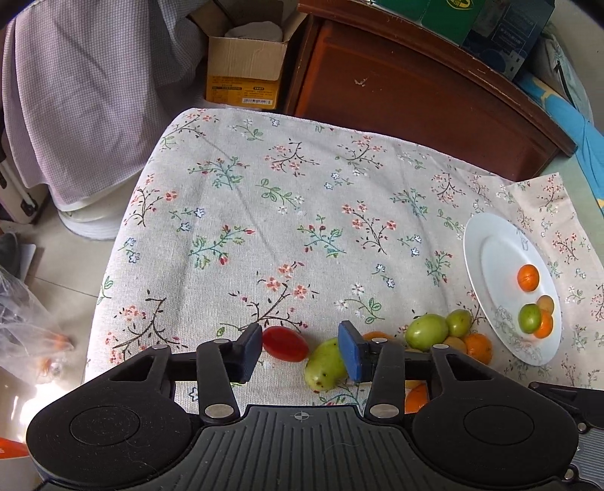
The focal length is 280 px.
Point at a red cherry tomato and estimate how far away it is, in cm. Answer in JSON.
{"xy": [282, 343], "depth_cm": 16.8}
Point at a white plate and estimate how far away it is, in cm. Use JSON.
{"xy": [495, 247], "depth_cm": 29.4}
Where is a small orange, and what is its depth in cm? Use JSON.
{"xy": [527, 277], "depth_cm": 26.0}
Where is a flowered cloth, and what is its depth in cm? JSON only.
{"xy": [301, 226], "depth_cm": 23.7}
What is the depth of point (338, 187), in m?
0.274
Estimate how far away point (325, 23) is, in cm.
22.4
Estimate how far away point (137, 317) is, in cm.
15.8
